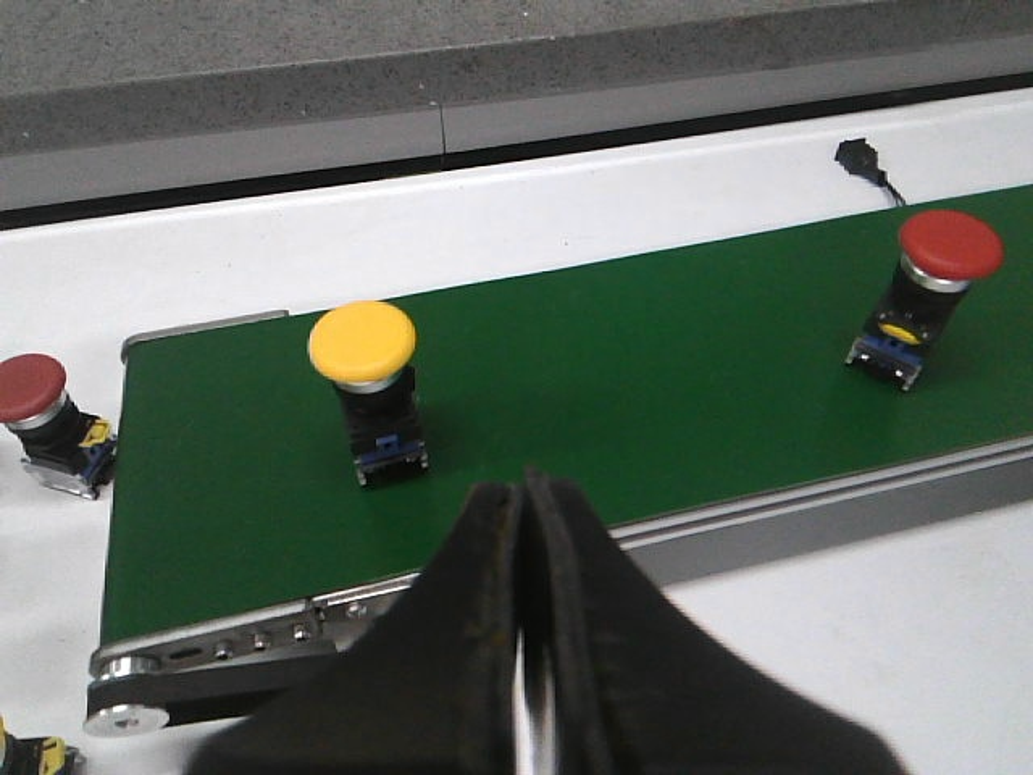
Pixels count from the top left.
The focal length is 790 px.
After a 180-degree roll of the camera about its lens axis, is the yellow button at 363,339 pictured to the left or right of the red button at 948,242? Right
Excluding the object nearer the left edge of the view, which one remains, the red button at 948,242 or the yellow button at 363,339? The red button
